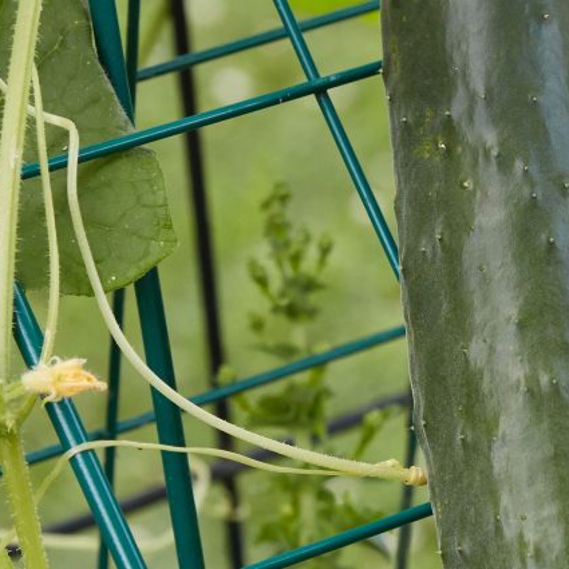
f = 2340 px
**Judging by the image, how wide do you think the small leafy plant at pixel (303, 394) is? I need it in millimeters.**
55

**Please, the length of the yellow flower remnant? I need it in millimeters.**
18

**What's the distance from my viewpoint to the yellow flower remnant? I need it in millimeters.**
499

